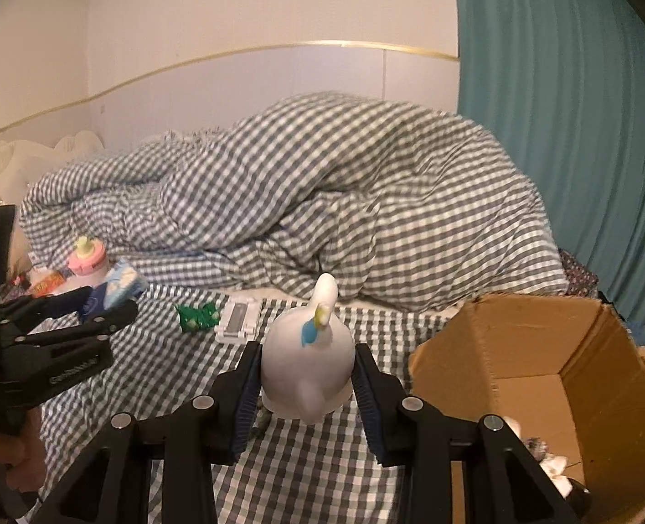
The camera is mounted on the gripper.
For the spot at pixel (165, 99) and the spot at pixel (224, 442), whose distance to the camera is larger?
spot at pixel (165, 99)
For the spot at pixel (188, 462) and the spot at pixel (291, 185), whose distance to the camera is larger?
spot at pixel (291, 185)
For the spot at pixel (451, 350) and the spot at pixel (214, 339), whose distance to the camera is larger?
spot at pixel (214, 339)
Say the depth of the spot at pixel (230, 174). Measure in cm. Digits only.
41.0
Distance of the spot at pixel (214, 339) relative to the spot at pixel (230, 174) (cm)? Digits only.
26.1
Between the spot at pixel (291, 185) and the spot at pixel (165, 99), how far is it (cm)? Digits only.
127.4
